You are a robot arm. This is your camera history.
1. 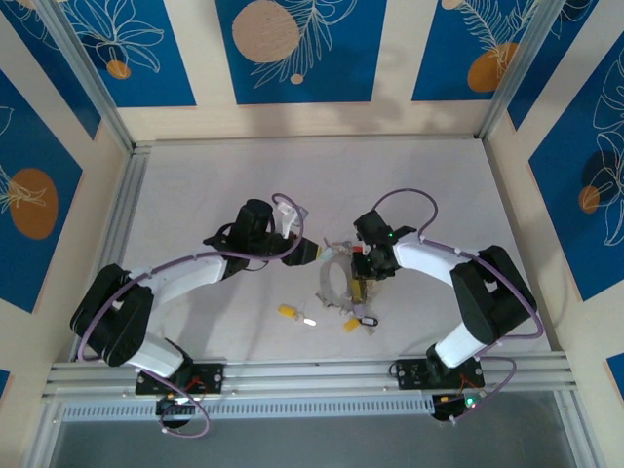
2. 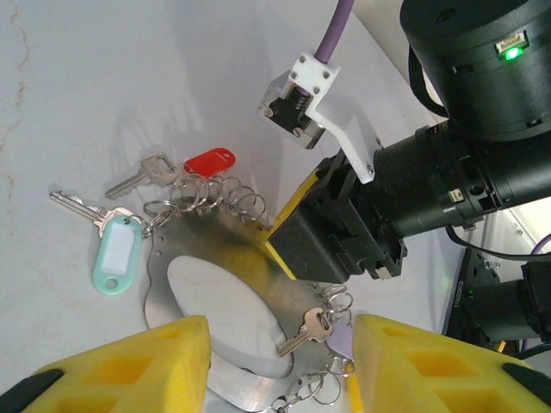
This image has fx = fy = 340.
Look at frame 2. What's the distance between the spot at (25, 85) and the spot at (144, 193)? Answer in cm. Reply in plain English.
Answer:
The distance of the spot at (25, 85) from the spot at (144, 193) is about 9.8 centimeters.
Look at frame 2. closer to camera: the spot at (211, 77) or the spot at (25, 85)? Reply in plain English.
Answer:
Between the spot at (211, 77) and the spot at (25, 85), the one more in the foreground is the spot at (25, 85).
